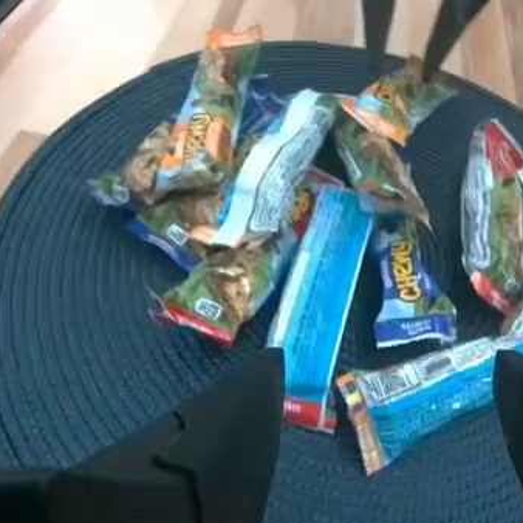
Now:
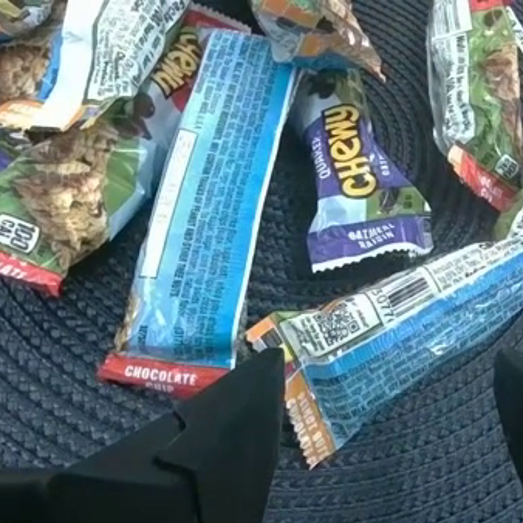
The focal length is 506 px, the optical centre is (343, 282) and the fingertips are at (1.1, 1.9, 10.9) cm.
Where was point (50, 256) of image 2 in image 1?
[227, 323]
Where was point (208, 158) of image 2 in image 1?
[316, 270]
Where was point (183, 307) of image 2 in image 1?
[298, 362]
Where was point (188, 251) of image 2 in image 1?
[303, 327]
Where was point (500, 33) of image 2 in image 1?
[512, 193]
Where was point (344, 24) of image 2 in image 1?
[409, 194]
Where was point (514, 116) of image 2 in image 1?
[518, 252]
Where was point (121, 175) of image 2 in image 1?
[262, 276]
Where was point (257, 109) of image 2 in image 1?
[348, 239]
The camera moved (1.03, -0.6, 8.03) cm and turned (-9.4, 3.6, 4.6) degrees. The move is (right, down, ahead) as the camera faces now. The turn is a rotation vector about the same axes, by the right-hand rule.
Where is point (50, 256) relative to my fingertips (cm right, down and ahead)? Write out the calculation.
Same point in image 1: (227, 323)
Lens distortion: small
Corrected for the turn = (227, 323) rotated by (9.4, -3.6, -4.6) degrees = (194, 250)
Shift in x = 194 - 50 = 144 px
Pixels from centre = 194 - 343 = -149 px
Depth = (focal length * move right - pixels from centre * move ahead) / shift = (506 * 1.03 - (-149) * 8.03) / 144 = (521.18 - (-1196.47)) / 144 = 1717.65 / 144 = 11.9 cm
Right of the camera = (x - centre x) * depth / focal length = (50 - 343) * 11.9 / 506 = -6.9 cm
Down from the camera = (y - centre y) * depth / focal length = (256 - 282) * 11.9 / 506 = -0.6 cm
Offset = (right, down, depth) - fingertips = (-6.9, -0.6, 11.9) - (1.1, 1.9, 10.9) = (-8.0, -2.5, 1.0) cm
Between the fingers? no
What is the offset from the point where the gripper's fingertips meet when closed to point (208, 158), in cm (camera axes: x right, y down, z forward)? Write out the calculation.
Same point in image 1: (316, 270)
Lens distortion: small
Corrected for the turn = (316, 270) rotated by (9.4, -3.6, -4.6) degrees = (279, 189)
Shift in x = 279 - 208 = 71 px
Pixels from centre = 279 - 343 = -64 px
Depth = (focal length * move right - pixels from centre * move ahead) / shift = (506 * 1.03 - (-64) * 8.03) / 71 = (521.18 - (-513.92)) / 71 = 1035.1 / 71 = 14.6 cm
Right of the camera = (x - centre x) * depth / focal length = (208 - 343) * 14.6 / 506 = -3.9 cm
Down from the camera = (y - centre y) * depth / focal length = (158 - 282) * 14.6 / 506 = -3.6 cm
Offset = (right, down, depth) - fingertips = (-3.9, -3.6, 14.6) - (1.1, 1.9, 10.9) = (-5.0, -5.5, 3.7) cm
Between the fingers? no
